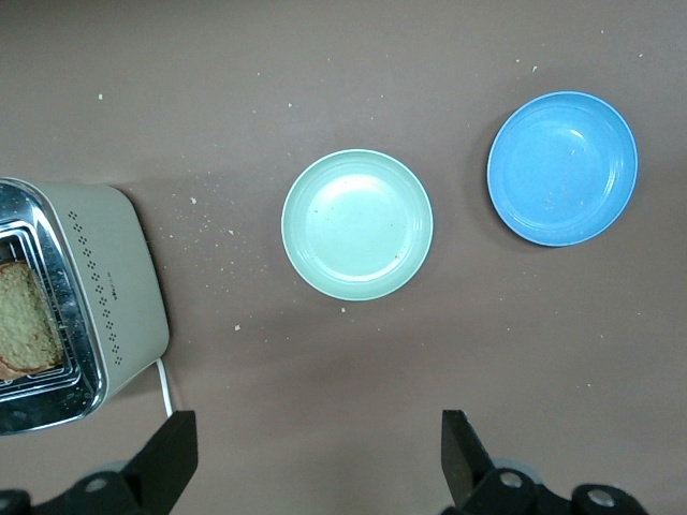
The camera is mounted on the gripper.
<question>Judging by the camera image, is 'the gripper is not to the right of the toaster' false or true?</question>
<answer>false</answer>
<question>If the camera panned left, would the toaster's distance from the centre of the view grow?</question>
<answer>no</answer>
